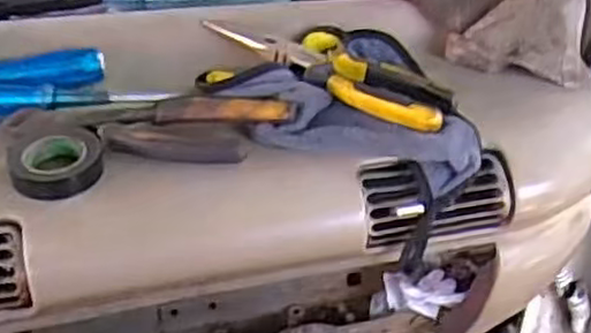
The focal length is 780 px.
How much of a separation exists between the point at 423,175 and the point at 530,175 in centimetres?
9.3

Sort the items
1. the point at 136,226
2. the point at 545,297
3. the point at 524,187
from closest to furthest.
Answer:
the point at 136,226, the point at 524,187, the point at 545,297

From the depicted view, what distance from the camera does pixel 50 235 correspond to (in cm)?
48.4

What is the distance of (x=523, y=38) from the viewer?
590 millimetres

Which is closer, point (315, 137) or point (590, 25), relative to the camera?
point (315, 137)

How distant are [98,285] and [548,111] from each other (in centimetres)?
33.9

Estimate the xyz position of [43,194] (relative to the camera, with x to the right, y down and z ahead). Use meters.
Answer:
(-0.161, 0.018, 0.504)

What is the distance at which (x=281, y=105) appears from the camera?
0.53 meters

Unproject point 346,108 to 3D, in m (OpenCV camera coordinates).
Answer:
(0.036, -0.041, 0.554)

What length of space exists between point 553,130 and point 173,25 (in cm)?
29.3

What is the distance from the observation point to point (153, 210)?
1.656 ft

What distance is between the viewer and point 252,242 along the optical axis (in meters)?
0.52

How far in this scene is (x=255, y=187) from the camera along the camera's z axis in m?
0.52

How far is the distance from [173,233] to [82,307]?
74 millimetres

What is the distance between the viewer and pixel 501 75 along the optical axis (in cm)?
59.4

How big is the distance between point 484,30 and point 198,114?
0.733 feet

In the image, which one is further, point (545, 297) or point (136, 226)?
point (545, 297)

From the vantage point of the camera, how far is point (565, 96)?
1.884 ft

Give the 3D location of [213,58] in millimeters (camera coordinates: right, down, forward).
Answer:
(-62, -82, 597)

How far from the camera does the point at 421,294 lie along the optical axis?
659 mm

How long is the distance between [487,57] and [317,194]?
178mm

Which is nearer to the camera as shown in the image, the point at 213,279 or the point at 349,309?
the point at 213,279

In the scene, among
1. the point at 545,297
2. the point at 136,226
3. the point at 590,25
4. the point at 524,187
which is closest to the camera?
the point at 136,226
